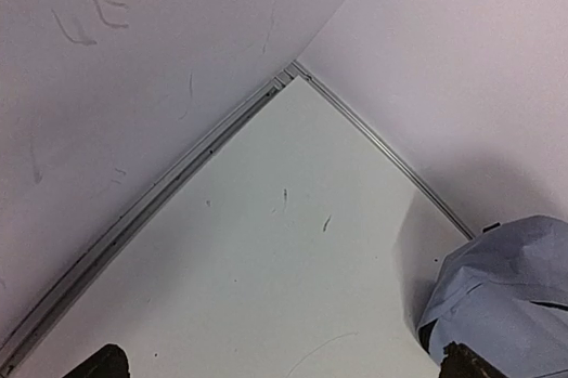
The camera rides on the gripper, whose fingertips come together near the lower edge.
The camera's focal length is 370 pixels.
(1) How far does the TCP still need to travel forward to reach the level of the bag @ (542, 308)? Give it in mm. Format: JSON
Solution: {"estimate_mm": 153}
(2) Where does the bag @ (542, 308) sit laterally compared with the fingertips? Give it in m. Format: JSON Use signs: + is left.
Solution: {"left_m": -0.257}
